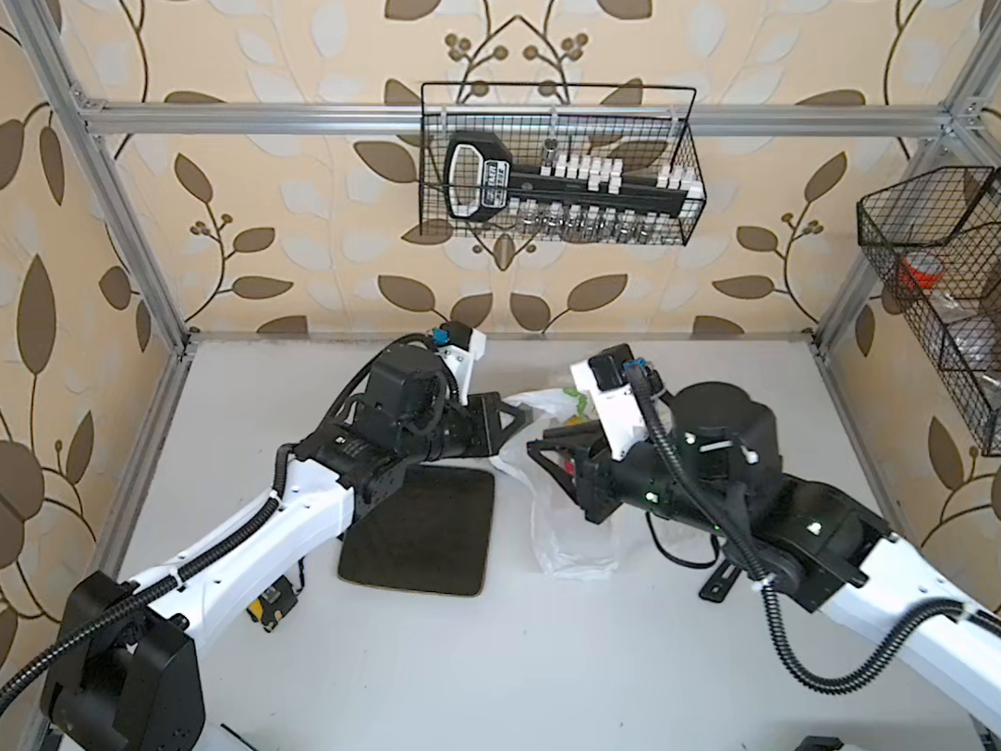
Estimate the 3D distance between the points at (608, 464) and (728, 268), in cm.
70.8
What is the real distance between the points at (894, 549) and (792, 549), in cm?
7.1
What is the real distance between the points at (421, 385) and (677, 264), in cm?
69.6
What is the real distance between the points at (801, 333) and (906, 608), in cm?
92.3
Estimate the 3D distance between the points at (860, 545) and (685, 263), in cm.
75.8
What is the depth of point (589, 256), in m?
1.140
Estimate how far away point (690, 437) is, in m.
0.487
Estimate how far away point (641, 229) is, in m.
0.896
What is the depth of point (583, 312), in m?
1.235
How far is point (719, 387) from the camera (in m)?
0.515
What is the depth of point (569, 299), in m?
1.209
